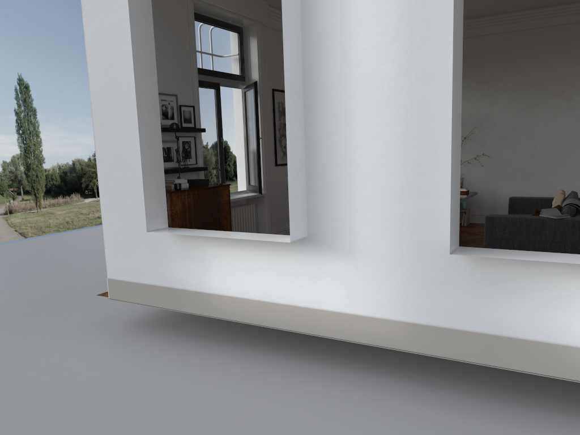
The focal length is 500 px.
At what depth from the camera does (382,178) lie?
12.9 ft

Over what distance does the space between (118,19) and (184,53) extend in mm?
1677

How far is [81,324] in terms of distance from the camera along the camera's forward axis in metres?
6.17

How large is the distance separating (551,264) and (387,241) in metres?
1.17

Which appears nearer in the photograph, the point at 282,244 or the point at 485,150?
the point at 282,244

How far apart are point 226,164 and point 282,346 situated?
27.8 feet

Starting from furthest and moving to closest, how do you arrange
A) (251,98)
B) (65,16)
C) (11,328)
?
(65,16)
(251,98)
(11,328)

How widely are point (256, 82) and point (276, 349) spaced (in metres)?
4.30

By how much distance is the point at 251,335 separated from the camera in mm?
5609

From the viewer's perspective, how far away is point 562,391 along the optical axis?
4.11 metres

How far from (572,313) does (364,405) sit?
1673 mm

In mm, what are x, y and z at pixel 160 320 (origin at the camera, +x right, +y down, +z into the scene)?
(-1600, 1136, 6209)

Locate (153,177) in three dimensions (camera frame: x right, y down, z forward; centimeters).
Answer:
(-135, -50, 497)

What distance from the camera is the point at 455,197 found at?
353 centimetres

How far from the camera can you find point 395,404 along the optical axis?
13.1ft

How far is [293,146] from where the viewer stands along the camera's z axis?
4087 mm

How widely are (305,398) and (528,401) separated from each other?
1.76 m

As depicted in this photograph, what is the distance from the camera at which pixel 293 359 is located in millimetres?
4925

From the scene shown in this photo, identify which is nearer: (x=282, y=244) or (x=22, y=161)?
(x=282, y=244)

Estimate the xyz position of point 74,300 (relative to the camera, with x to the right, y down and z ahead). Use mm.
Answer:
(-3087, 1031, 7193)

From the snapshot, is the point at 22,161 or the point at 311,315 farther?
the point at 22,161

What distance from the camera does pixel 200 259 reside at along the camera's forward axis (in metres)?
5.04

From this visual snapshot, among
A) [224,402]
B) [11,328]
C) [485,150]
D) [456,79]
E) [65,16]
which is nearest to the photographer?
[456,79]
